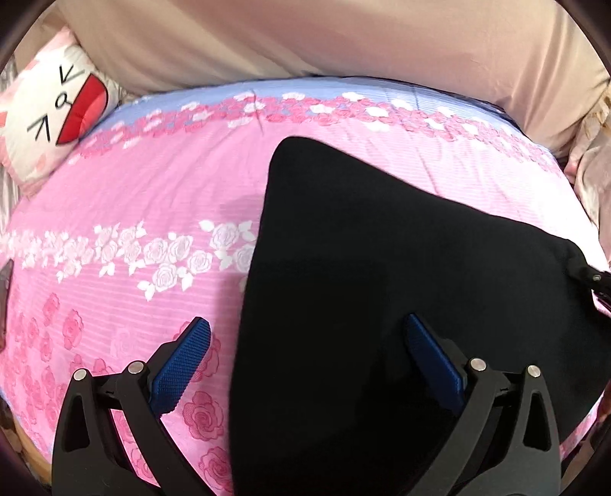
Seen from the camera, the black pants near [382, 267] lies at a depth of 13.5 centimetres.
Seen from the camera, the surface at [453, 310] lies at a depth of 12.1 centimetres.
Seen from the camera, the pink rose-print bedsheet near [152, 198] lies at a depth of 18.9 centimetres.
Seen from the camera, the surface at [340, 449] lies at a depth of 8.8 centimetres.
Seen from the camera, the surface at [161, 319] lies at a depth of 12.8 centimetres.
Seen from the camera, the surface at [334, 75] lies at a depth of 35.4 centimetres.
